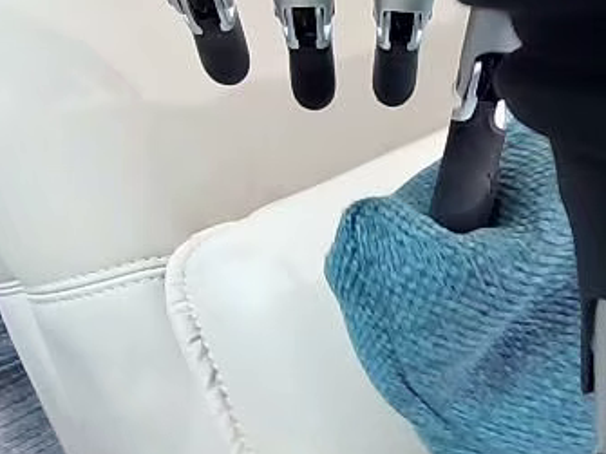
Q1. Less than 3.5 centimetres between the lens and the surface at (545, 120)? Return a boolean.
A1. False

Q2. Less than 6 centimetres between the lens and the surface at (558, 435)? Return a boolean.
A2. False

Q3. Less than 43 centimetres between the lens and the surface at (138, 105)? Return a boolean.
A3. True

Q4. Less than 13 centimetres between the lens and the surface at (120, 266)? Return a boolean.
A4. False

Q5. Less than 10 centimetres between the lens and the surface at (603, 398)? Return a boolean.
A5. True

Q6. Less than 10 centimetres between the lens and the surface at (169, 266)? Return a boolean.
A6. False

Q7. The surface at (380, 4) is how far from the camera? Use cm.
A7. 14.2 centimetres.

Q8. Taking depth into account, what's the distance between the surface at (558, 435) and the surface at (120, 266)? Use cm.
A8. 18.0 centimetres.

